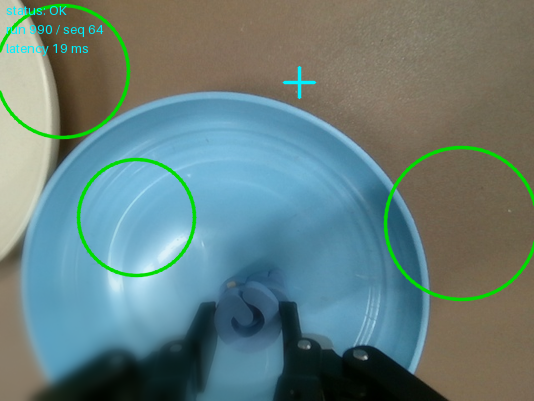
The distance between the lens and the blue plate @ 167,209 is 18 cm.
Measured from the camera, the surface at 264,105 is 14 cm away.
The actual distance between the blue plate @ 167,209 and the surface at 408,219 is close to 12 cm.
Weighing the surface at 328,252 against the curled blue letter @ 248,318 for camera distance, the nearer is the curled blue letter @ 248,318.
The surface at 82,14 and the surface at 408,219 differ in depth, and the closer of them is the surface at 408,219.
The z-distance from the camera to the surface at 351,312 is 17 cm.
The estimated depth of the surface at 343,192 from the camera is 16 cm.
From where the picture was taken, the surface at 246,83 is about 17 cm away.
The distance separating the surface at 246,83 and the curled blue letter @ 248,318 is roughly 12 cm.
